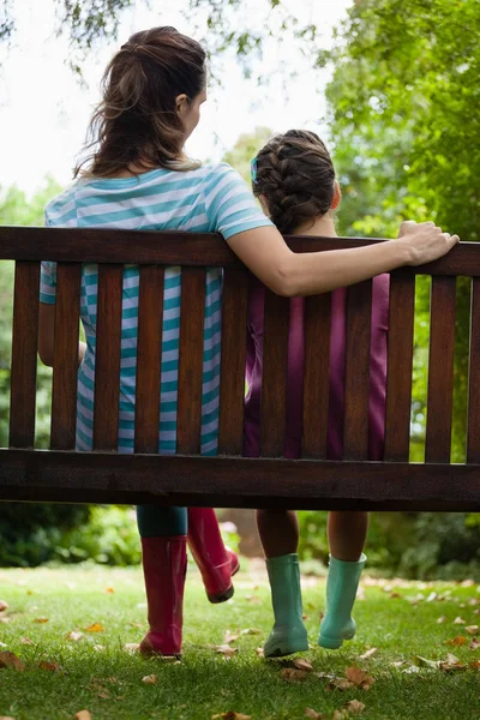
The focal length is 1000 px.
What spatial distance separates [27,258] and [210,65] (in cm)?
208

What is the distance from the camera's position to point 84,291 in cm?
248

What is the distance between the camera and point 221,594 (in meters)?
3.19

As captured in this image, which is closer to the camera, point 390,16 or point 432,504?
point 432,504

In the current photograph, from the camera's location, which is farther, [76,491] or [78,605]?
[78,605]

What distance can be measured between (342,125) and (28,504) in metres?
5.71

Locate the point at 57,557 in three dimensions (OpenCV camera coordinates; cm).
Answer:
(-177, 191, 966)

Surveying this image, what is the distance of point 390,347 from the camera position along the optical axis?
2396mm

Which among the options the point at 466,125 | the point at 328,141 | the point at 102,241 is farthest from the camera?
the point at 328,141

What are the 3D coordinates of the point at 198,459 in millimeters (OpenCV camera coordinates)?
(-98, 235, 2363)

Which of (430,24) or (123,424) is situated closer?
(123,424)

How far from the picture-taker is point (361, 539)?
3.08 meters

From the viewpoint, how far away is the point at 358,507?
255 centimetres

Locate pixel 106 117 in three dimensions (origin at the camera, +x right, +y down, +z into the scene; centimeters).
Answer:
(-35, -64, 262)

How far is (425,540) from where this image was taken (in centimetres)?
1125

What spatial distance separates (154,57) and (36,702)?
1.61 meters

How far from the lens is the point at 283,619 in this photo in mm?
2941

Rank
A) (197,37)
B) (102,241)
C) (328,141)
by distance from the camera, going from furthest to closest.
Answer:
(328,141) → (197,37) → (102,241)

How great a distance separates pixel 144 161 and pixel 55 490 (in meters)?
0.87

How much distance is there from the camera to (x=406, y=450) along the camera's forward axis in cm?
239

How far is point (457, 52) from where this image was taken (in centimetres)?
477

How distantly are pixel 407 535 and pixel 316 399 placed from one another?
31.7ft

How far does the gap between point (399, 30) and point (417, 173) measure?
4.01ft
